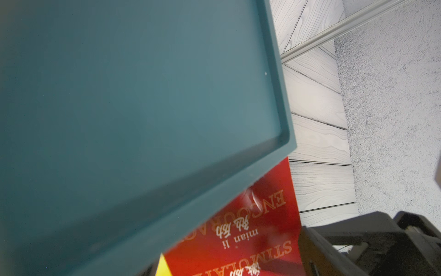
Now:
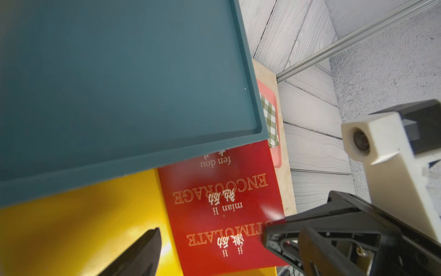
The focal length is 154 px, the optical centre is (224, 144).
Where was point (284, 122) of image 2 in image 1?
hidden
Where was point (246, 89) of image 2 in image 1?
[267, 74]
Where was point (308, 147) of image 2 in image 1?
[307, 137]
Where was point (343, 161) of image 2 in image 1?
[344, 151]
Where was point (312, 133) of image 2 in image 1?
[312, 122]
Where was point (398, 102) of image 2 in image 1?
[406, 89]
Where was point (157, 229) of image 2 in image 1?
moved
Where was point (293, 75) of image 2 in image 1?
[294, 58]
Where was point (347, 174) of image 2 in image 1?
[347, 165]
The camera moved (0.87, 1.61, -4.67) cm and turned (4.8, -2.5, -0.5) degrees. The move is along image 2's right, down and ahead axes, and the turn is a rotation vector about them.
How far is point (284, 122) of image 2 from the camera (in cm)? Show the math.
Same point in image 1: hidden, so can't triangulate
Estimated depth ≈ 75.5 cm
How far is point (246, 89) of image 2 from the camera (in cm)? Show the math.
Same point in image 1: (267, 74)
Lens distortion: small, but non-square pixels can throw off triangulation
Estimated depth ≈ 13.5 cm
